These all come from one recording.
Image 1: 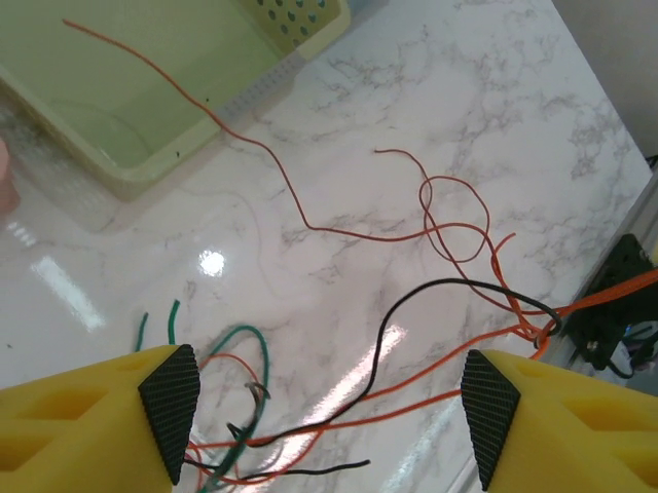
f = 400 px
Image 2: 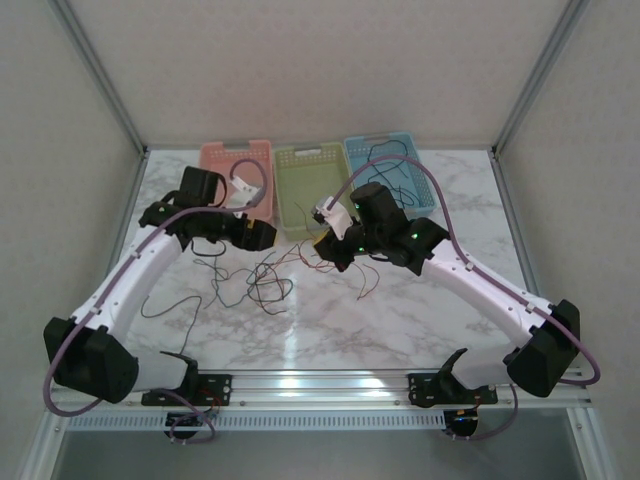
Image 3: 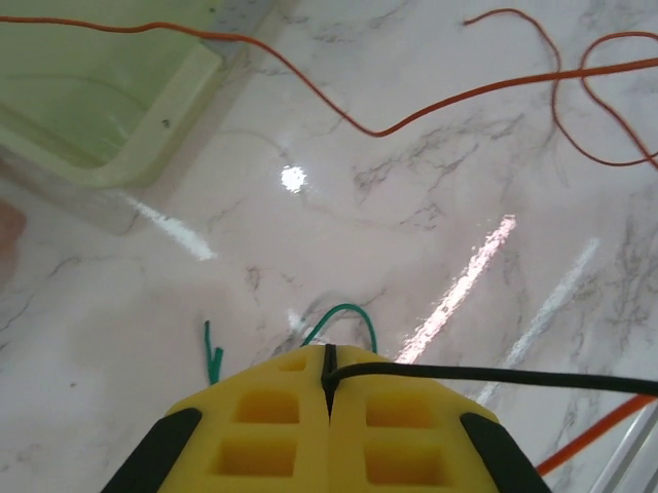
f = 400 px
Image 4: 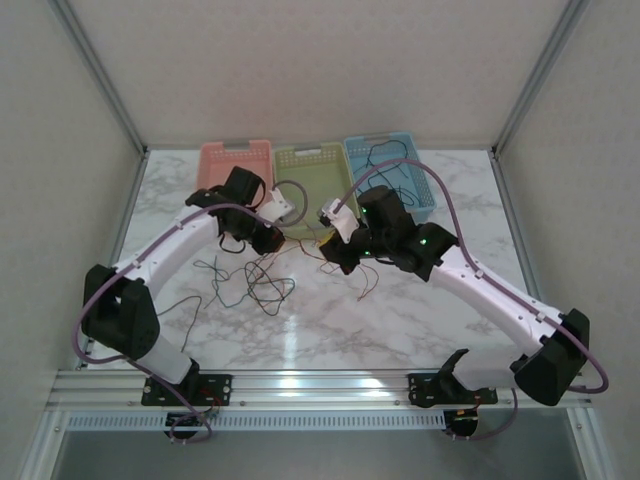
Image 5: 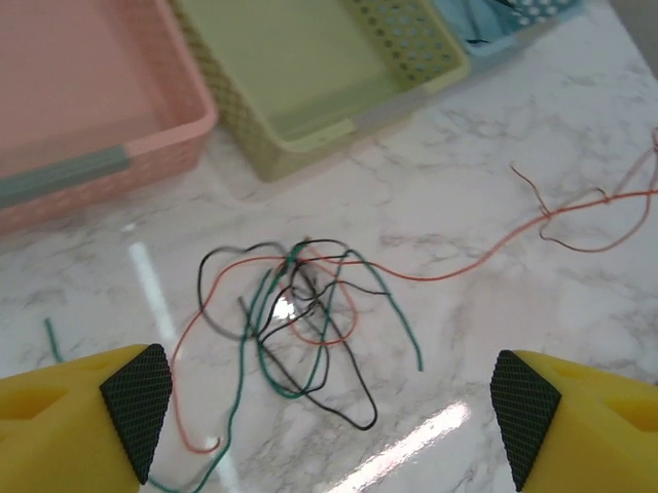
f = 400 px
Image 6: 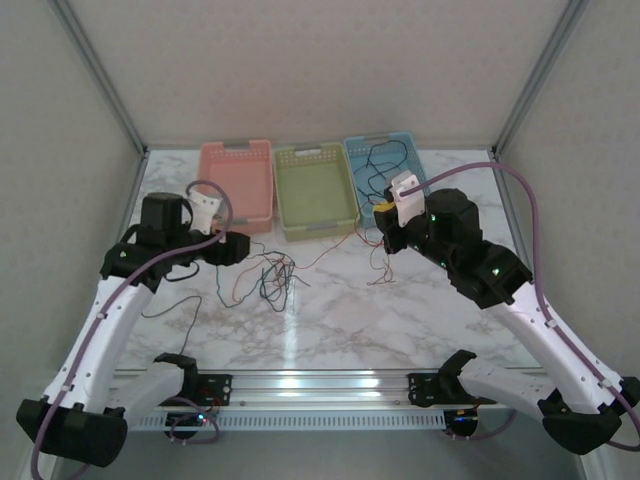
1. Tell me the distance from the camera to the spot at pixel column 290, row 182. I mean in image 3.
23.0 cm
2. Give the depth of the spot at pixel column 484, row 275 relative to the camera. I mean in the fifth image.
40.2 cm
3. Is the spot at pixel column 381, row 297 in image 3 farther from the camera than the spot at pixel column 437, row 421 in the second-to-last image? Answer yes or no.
No
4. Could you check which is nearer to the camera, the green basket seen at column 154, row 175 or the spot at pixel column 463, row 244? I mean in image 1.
The green basket seen at column 154, row 175
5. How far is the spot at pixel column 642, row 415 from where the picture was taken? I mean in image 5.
6.9 cm
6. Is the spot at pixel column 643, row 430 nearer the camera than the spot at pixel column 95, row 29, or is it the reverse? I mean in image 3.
The spot at pixel column 95, row 29
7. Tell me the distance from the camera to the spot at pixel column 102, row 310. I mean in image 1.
26.0 cm
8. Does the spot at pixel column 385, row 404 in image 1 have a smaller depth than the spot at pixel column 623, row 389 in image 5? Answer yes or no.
No
